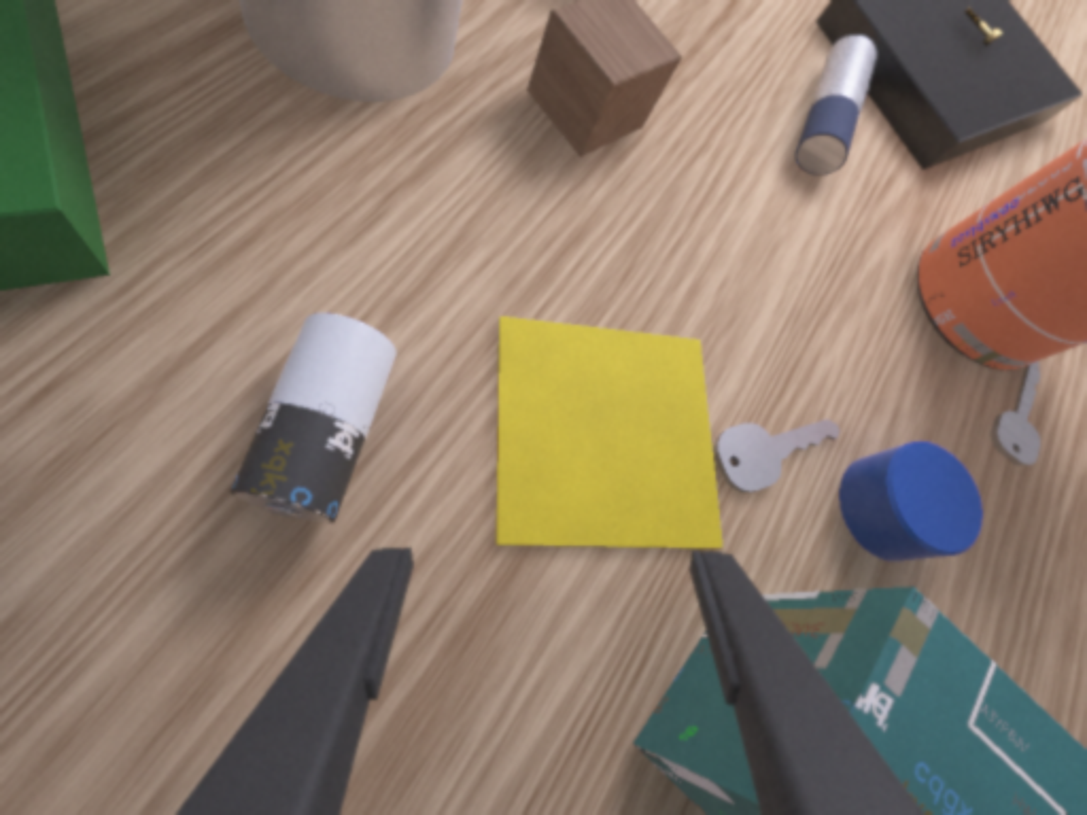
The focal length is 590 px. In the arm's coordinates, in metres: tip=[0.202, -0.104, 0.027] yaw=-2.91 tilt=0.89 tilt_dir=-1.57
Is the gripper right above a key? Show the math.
Key: pixel (763, 453)
Going straight down, the gripper lands at: (500, 573)
Offset right in the picture ≈ 0.090 m
Offset up in the picture ≈ 0.042 m
Picture right, in the arm's axes = (cos(yaw), sin(yaw)) = (cos(-2.91), sin(-2.91)) = (-0.973, -0.230)
Picture up, in the arm's axes = (-sin(yaw), cos(yaw)) = (0.230, -0.973)
Move = offset right · picture right + offset up · picture up = 0.090 · (-0.973, -0.230) + 0.042 · (0.230, -0.973) = (-0.078, -0.062) m
Goal = tip + move = (0.202, -0.104) + (-0.078, -0.062) = (0.124, -0.166) m
Length of the move = √((-0.078)² + (-0.062)²) = 0.100 m
Lined up (within 0.02 m)? 0.100 ≥ 0.02, so no
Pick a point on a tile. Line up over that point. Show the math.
Tile: pixel (604, 438)
Going straight down, the gripper lands at: (500, 573)
Offset right in the picture ≈ 0.032 m
Offset up in the picture ≈ 0.043 m
Picture right, in the arm's axes = (cos(yaw), sin(yaw)) = (cos(-2.91), sin(-2.91)) = (-0.973, -0.230)
Picture up, in the arm's axes = (-sin(yaw), cos(yaw)) = (0.230, -0.973)
Move = offset right · picture right + offset up · picture up = 0.032 · (-0.973, -0.230) + 0.043 · (0.230, -0.973) = (-0.021, -0.049) m
Goal = tip + move = (0.202, -0.104) + (-0.021, -0.049) = (0.181, -0.153) m
Length of the move = √((-0.021)² + (-0.049)²) = 0.053 m
Lined up already (within 0.02 m)? 0.053 ≥ 0.02, so no
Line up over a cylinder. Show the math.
Cylinder: pixel (911, 504)
Going straight down, the gripper lands at: (500, 573)
Offset right in the picture ≈ 0.128 m
Offset up in the picture ≈ 0.023 m
Picture right, in the arm's axes = (cos(yaw), sin(yaw)) = (cos(-2.91), sin(-2.91)) = (-0.973, -0.230)
Picture up, in the arm's axes = (-sin(yaw), cos(yaw)) = (0.230, -0.973)
Move = offset right · picture right + offset up · picture up = 0.128 · (-0.973, -0.230) + 0.023 · (0.230, -0.973) = (-0.119, -0.052) m
Goal = tip + move = (0.202, -0.104) + (-0.119, -0.052) = (0.083, -0.156) m
Length of the move = √((-0.119)² + (-0.052)²) = 0.130 m
Lined up already (within 0.02 m)? 0.130 ≥ 0.02, so no
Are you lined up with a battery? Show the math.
Battery: pixel (317, 419)
Going straight down, the gripper lands at: (500, 573)
Offset right in the picture ≈ -0.053 m
Offset up in the picture ≈ 0.034 m
Picture right, in the arm's axes = (cos(yaw), sin(yaw)) = (cos(-2.91), sin(-2.91)) = (-0.973, -0.230)
Picture up, in the arm's axes = (-sin(yaw), cos(yaw)) = (0.230, -0.973)
Move = offset right · picture right + offset up · picture up = -0.053 · (-0.973, -0.230) + 0.034 · (0.230, -0.973) = (0.059, -0.021) m
Goal = tip + move = (0.202, -0.104) + (0.059, -0.021) = (0.261, -0.125) m
Length of the move = √(0.059² + (-0.021)²) = 0.063 m
Lined up (within 0.02 m)? 0.063 ≥ 0.02, so no
